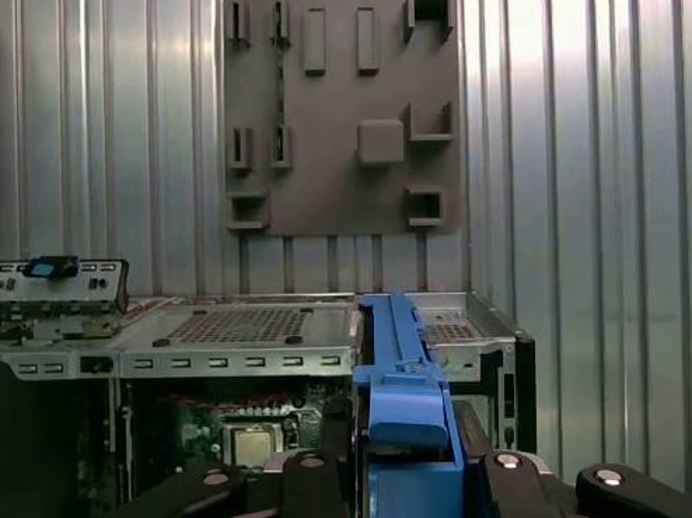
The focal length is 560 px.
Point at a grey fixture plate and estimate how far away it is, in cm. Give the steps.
Position in the image: (343, 107)
Opposite edges: (225, 114), (458, 110)
Span in the image = √((458 − 225)² + (114 − 110)²) = 233 px
Actual span ≈ 20.1 cm
Depth = focal length × actual span ÷ span in the image = 560 × 20.1 ÷ 233 = 48.3 cm
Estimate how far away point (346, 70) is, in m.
0.48
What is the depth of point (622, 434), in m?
0.50
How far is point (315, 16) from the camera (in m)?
0.48
